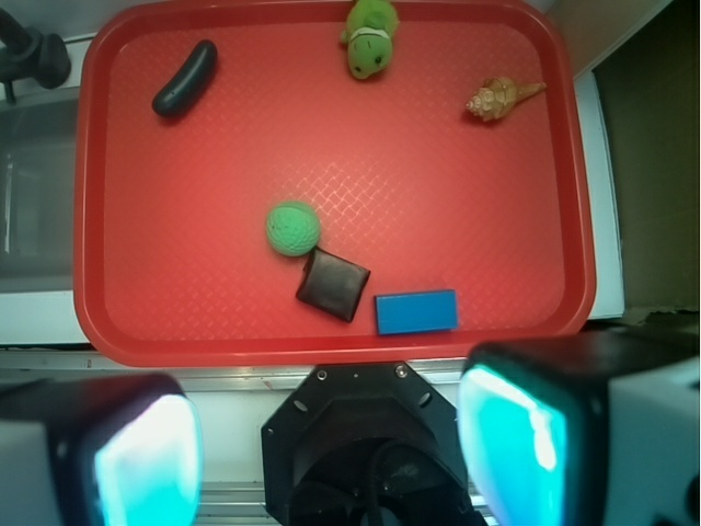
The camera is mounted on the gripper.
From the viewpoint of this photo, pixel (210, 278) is 282 millimeters away.
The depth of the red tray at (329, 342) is 273 millimeters.
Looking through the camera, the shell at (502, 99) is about 271 millimeters away.
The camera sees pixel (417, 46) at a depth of 299 millimeters.
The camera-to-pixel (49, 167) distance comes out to 286 millimeters.
